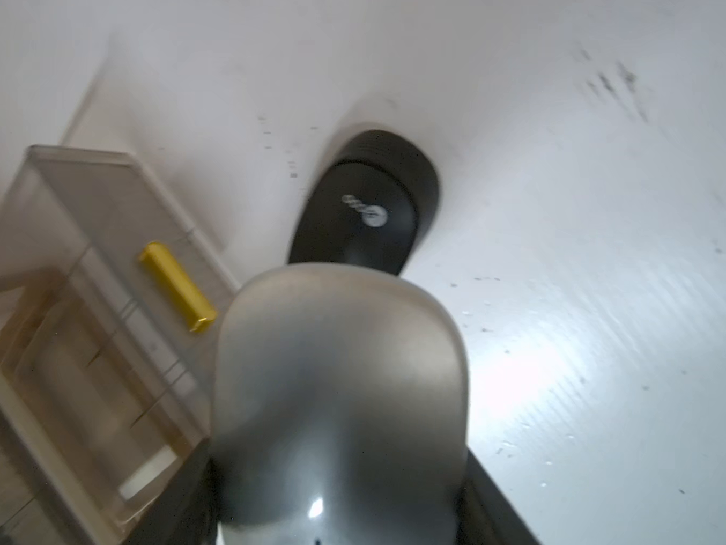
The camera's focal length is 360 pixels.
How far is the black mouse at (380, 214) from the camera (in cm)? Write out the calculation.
Physical size ≈ 5.6 cm
Opposite edges: (315, 186), (424, 234)
Apparent size = √((424 − 315)² + (234 − 186)²) = 119 px
Distance from the camera = focal length × physical size ÷ apparent size = 360 × 5.6 ÷ 119 = 16.9 cm
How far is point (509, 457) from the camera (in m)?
0.191
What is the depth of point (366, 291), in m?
0.079
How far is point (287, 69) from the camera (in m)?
0.194
